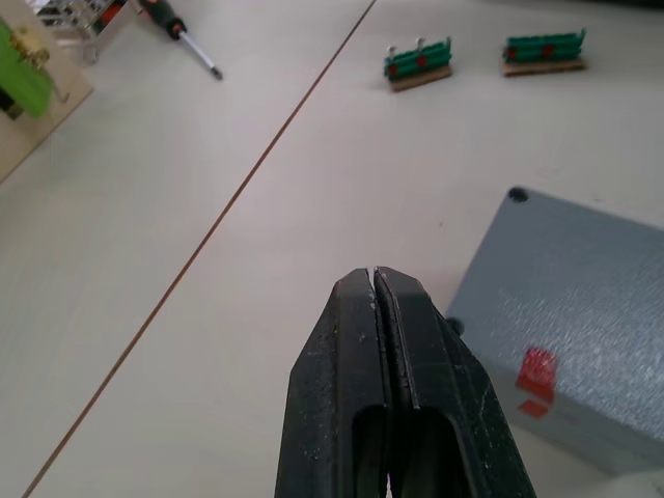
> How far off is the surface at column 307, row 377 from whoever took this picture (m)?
roughly 0.065 m
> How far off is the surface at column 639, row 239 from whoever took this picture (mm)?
roughly 139 mm
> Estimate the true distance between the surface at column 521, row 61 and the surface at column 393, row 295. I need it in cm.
roughly 26.8 cm
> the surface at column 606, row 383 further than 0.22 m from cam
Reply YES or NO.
NO
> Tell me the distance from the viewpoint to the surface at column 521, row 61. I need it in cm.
roughly 27.6 cm
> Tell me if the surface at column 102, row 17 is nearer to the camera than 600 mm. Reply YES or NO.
YES
